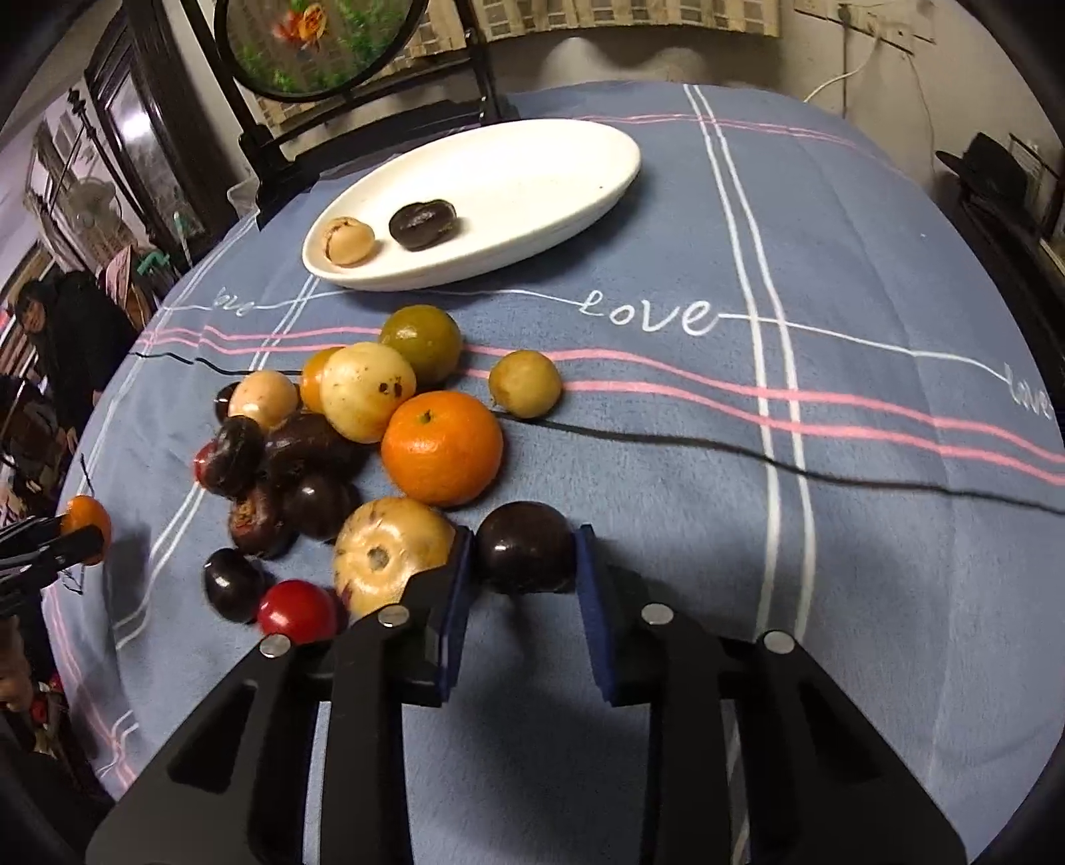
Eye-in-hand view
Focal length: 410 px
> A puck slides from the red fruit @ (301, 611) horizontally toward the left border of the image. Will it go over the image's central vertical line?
no
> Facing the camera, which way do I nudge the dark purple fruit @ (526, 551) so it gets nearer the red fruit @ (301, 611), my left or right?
right
